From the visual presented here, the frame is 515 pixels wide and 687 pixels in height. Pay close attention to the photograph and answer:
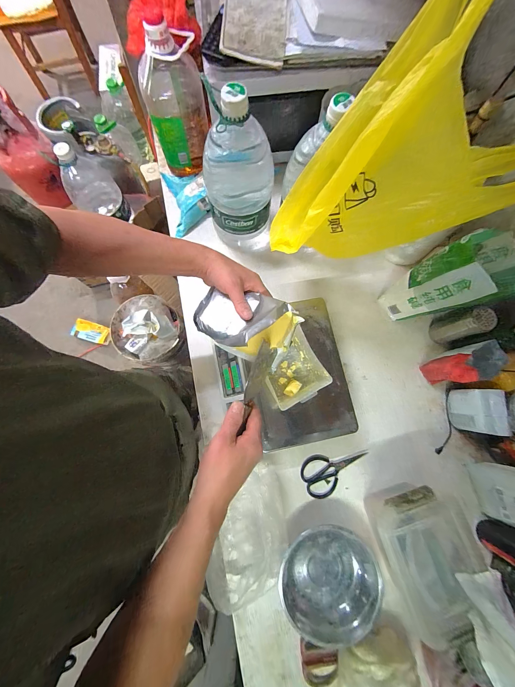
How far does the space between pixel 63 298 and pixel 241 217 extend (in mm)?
1349

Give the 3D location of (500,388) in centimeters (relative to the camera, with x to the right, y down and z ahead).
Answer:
(55.8, 10.3, 58.6)

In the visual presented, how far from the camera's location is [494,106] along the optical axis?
546 mm

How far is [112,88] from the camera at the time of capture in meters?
1.29

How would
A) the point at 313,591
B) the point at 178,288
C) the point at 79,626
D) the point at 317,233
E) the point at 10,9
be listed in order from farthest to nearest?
the point at 10,9, the point at 178,288, the point at 313,591, the point at 317,233, the point at 79,626

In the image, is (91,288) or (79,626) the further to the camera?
(91,288)

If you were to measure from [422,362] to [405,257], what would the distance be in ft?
1.01

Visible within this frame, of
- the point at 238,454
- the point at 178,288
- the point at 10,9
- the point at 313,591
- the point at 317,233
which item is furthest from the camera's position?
the point at 10,9

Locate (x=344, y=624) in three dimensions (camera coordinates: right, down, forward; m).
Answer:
(0.188, 0.608, 0.553)

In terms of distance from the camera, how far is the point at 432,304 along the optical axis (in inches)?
23.72

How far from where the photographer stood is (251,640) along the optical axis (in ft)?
1.94

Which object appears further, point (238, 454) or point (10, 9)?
point (10, 9)

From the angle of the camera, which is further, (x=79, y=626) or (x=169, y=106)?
(x=169, y=106)

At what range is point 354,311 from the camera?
763mm

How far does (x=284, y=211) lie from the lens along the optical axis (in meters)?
0.48

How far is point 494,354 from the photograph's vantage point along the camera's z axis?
1.993 ft

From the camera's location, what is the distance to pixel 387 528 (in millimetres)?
516

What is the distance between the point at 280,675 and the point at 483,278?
37.24 inches

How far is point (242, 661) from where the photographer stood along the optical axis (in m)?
0.58

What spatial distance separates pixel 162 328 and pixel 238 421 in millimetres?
900

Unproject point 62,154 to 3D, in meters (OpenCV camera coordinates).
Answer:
(-0.606, -0.585, 0.791)

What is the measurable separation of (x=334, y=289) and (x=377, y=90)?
0.48 m

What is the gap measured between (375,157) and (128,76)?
117.9 cm
